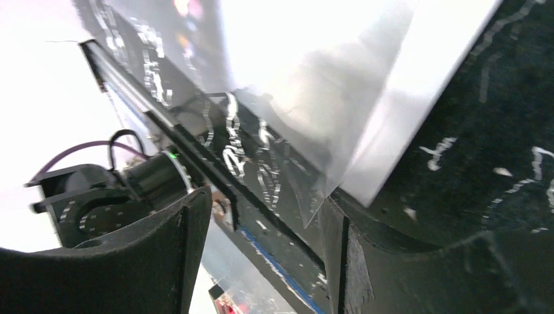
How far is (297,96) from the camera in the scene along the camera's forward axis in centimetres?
13.7

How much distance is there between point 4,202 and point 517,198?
0.358 meters

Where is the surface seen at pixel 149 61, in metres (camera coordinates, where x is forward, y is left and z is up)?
(0.279, 0.126, 0.098)

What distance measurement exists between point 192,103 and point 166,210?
0.162 m

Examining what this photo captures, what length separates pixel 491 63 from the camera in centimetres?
7.6

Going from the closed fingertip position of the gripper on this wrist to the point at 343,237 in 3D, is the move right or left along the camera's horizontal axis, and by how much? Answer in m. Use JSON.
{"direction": "right", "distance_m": 0.030}

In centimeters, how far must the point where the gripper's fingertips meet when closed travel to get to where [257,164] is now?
6.4

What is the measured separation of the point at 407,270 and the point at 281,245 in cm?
22.1

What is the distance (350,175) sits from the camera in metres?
0.135

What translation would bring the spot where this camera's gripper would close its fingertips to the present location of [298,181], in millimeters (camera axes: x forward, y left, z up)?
(29, -21, 4)

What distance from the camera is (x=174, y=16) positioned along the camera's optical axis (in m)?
0.189

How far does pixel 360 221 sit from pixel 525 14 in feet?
0.228

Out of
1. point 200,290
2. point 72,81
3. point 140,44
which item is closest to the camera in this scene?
point 140,44

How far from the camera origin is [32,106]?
47.6 cm

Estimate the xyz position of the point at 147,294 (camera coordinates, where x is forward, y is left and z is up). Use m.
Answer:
(0.076, 0.035, -0.036)

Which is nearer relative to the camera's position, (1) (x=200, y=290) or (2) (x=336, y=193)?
(2) (x=336, y=193)

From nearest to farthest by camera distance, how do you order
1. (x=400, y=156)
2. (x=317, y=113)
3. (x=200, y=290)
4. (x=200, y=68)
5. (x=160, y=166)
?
(x=400, y=156) → (x=317, y=113) → (x=200, y=68) → (x=160, y=166) → (x=200, y=290)

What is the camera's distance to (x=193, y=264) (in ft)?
0.384

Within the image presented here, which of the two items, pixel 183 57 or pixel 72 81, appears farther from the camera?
pixel 72 81

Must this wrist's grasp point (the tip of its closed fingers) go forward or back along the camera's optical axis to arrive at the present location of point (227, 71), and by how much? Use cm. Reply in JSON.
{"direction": "forward", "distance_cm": 2.6}

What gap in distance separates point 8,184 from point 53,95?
191 millimetres

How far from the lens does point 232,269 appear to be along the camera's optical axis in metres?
0.472

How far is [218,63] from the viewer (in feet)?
0.589

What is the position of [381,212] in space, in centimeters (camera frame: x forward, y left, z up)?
(13.7, -5.0, -2.5)

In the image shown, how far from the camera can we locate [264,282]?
1.175 feet

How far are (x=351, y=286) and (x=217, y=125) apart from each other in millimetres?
178
